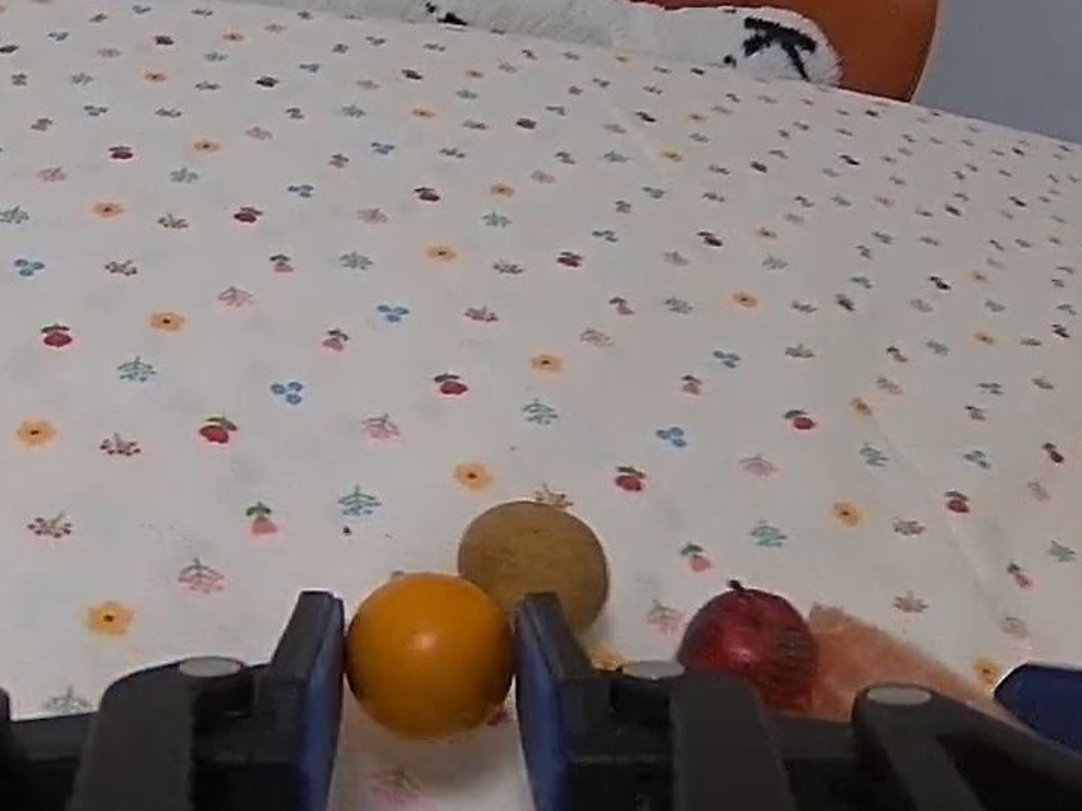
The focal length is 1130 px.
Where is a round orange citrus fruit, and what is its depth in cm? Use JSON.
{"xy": [425, 642], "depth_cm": 14.8}
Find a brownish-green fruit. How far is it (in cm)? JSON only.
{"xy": [518, 546], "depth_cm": 19.0}
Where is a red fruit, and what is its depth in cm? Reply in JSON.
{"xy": [752, 636], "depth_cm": 18.6}
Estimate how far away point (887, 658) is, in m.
0.19
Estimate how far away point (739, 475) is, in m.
0.25
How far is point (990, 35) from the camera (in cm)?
135.6
